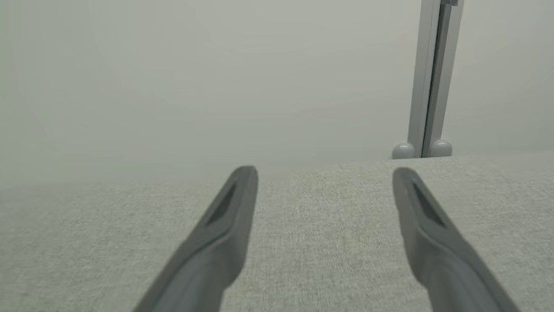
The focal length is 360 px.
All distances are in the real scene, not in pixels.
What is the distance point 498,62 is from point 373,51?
21.1cm

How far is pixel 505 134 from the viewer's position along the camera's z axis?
579mm

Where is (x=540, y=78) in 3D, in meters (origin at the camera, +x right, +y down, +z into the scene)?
(0.441, -0.131, 0.527)

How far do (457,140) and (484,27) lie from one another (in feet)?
0.636

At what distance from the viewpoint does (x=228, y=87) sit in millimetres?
566

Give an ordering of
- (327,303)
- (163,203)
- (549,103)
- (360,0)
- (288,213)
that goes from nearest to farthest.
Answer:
(327,303) → (288,213) → (163,203) → (360,0) → (549,103)

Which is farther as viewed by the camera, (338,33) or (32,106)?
(32,106)

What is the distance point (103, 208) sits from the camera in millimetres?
284

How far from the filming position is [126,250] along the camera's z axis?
0.230m

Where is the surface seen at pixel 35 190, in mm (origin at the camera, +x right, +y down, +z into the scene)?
(-205, 30, 333)

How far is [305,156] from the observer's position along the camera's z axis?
0.614m

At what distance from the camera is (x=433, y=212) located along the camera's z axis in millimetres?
82

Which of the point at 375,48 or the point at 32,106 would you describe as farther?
the point at 32,106

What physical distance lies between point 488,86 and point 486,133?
0.089m

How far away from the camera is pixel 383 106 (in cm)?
56.3

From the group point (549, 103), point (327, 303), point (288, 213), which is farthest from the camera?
point (549, 103)

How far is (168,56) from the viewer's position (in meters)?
0.549

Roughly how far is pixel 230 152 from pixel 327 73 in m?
0.210

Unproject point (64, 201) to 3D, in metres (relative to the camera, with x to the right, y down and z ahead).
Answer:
(-0.166, 0.036, 0.305)

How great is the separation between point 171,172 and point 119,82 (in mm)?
165

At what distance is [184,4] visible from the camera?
0.514 metres

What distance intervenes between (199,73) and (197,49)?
36mm

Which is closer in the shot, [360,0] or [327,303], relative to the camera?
[327,303]
